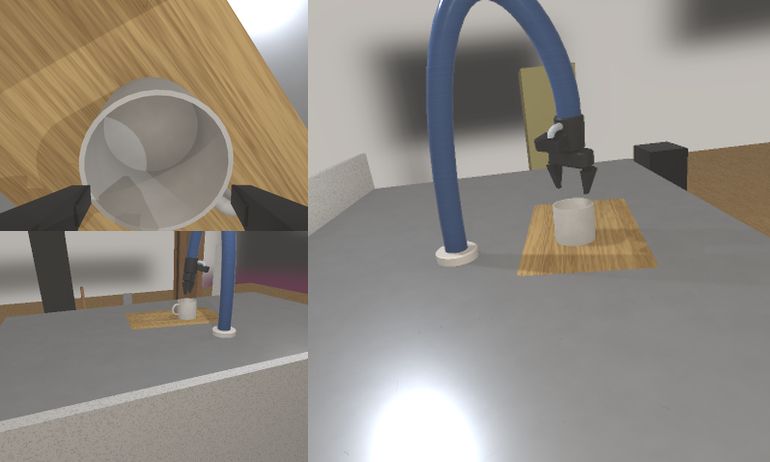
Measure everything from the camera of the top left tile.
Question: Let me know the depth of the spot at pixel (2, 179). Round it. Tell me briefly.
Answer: The depth of the spot at pixel (2, 179) is 22 cm.

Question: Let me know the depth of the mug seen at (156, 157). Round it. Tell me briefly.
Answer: The depth of the mug seen at (156, 157) is 22 cm.

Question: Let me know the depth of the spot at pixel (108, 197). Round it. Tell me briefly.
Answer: The depth of the spot at pixel (108, 197) is 16 cm.

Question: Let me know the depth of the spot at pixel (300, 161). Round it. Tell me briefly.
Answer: The depth of the spot at pixel (300, 161) is 24 cm.

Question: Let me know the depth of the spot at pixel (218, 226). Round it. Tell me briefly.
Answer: The depth of the spot at pixel (218, 226) is 25 cm.

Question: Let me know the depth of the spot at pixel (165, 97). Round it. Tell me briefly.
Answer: The depth of the spot at pixel (165, 97) is 21 cm.

